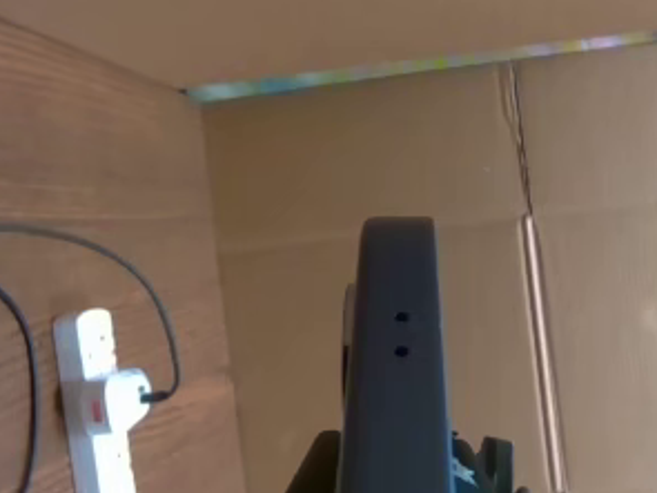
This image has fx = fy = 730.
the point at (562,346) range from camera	94.8cm
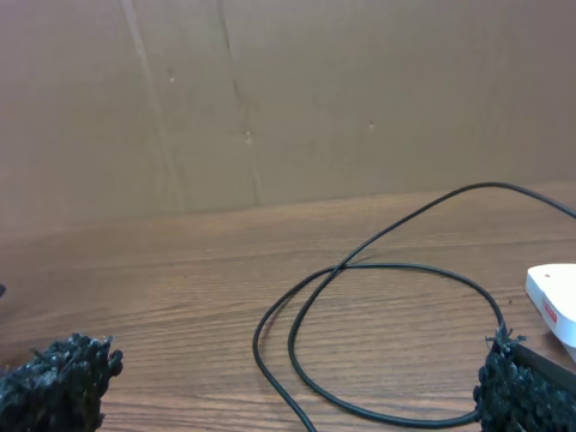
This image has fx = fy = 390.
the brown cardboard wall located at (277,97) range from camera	59.2cm
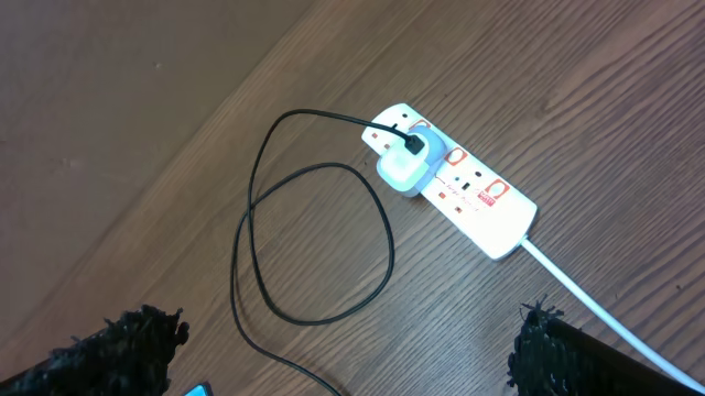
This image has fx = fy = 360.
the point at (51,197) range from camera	53.2cm
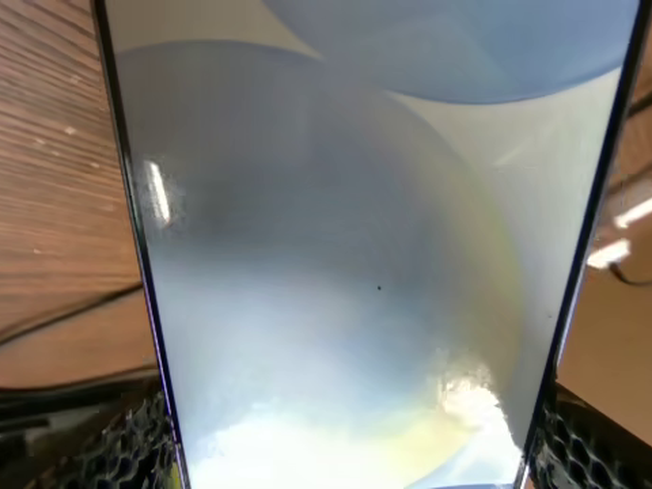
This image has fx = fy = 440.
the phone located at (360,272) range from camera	7.7cm
